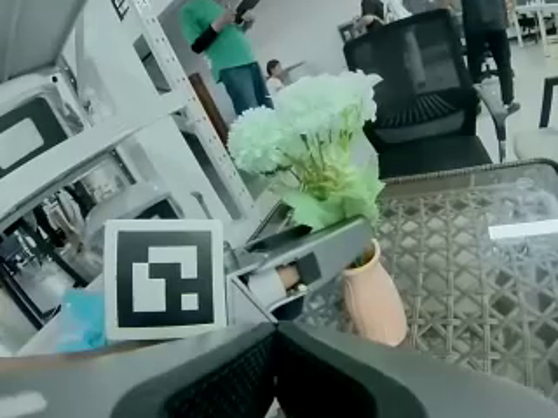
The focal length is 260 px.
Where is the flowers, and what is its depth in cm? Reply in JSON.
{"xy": [314, 134], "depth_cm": 18.6}
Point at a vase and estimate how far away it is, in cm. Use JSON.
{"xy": [374, 300], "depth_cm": 23.1}
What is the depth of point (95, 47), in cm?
82.9
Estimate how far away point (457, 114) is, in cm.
92.2
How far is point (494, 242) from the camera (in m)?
0.309
